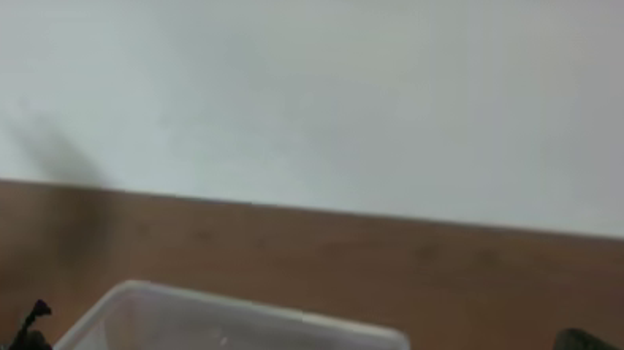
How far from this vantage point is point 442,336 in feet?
1.979

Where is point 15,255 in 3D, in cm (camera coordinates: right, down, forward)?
(-45.4, 12.3, 76.7)

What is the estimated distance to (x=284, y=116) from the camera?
79.2 cm

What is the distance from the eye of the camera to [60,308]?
0.660 meters

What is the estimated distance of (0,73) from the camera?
0.873m

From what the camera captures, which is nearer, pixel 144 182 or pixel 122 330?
pixel 122 330

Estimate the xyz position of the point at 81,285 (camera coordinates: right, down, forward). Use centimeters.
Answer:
(-31.9, 15.4, 69.8)

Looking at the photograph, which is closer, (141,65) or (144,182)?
(141,65)

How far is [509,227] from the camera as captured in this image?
79.6 cm

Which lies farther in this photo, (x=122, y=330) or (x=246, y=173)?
(x=246, y=173)

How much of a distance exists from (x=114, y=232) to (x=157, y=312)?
313 mm

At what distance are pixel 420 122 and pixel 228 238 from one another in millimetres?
338

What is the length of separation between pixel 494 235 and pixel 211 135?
47.0cm

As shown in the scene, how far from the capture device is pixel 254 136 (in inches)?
32.27

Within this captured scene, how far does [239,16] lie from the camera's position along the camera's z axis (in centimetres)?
73.6

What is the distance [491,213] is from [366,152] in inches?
8.36

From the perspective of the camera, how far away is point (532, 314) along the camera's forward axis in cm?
63.2
